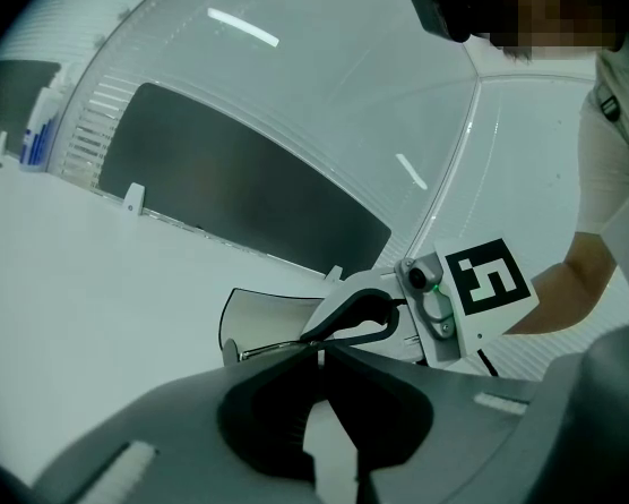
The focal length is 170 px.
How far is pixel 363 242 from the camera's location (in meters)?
0.576

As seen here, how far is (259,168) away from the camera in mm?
364

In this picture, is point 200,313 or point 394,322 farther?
point 200,313

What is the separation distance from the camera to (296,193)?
0.422m

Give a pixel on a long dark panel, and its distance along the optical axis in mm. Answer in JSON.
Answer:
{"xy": [241, 177], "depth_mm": 354}

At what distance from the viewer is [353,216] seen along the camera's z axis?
20.46 inches

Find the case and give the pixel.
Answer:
(264, 318)

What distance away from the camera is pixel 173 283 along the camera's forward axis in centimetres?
20.5

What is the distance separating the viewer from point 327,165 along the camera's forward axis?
0.440 metres

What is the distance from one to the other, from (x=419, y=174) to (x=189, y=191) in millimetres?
760

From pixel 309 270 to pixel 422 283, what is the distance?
41.1 cm

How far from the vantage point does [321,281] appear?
547mm

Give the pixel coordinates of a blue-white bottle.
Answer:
[37, 130]

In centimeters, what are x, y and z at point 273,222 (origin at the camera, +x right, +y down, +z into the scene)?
(-10.4, -7.4, 42.3)

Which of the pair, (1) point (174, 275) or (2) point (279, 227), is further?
(2) point (279, 227)

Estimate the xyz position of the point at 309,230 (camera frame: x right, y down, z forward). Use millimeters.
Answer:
(-14, -60, 472)

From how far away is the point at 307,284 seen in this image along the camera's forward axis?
1.632 feet

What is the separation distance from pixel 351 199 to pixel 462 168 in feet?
2.087

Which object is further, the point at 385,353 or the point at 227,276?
the point at 227,276

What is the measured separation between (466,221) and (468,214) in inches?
1.32
